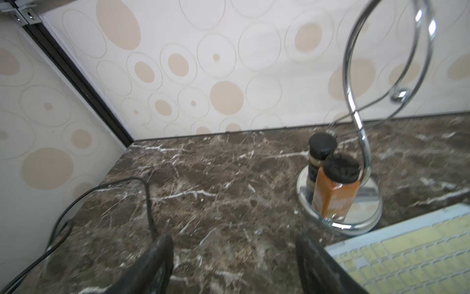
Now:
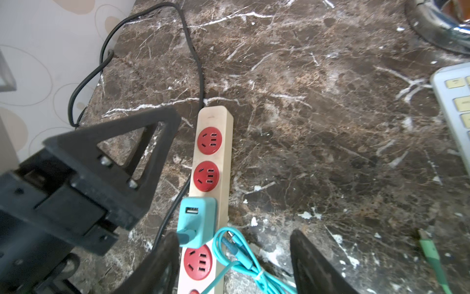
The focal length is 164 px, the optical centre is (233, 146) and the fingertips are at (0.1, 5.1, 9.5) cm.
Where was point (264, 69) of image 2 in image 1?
[210, 244]
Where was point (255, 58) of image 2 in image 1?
[203, 232]
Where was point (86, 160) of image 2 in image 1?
out of view
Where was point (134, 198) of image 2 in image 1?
out of view
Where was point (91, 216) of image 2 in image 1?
out of view
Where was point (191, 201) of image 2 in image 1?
out of view
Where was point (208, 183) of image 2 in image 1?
out of view
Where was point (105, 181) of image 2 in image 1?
out of view
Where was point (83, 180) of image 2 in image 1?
out of view
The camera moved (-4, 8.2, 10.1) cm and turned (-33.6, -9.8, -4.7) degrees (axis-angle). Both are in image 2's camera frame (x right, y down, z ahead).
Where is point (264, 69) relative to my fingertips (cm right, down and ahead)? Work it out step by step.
In image 1: (210, 244)
Lens distortion: small, but non-square pixels can throw off triangulation
Depth by eye ≈ 25.9 cm
Right of the camera ≈ 4.9 cm
Down from the camera ≈ -11.2 cm
From the fingertips = (right, down, depth) - fingertips = (4.9, -11.2, 25.9) - (0.1, 5.1, 9.5) = (4.8, -16.3, 16.4) cm
Would closing now pinch that exact spot? no
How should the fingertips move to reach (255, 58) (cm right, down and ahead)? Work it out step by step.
In image 1: (203, 232)
Lens distortion: small, but non-square pixels can throw off triangulation
Depth by eye ≈ 27.1 cm
Right of the camera ≈ 3.5 cm
Down from the camera ≈ -13.5 cm
From the fingertips = (right, down, depth) - fingertips = (3.5, -13.5, 27.1) - (0.1, 5.1, 9.5) = (3.4, -18.6, 17.6) cm
Would closing now pinch that exact spot? no
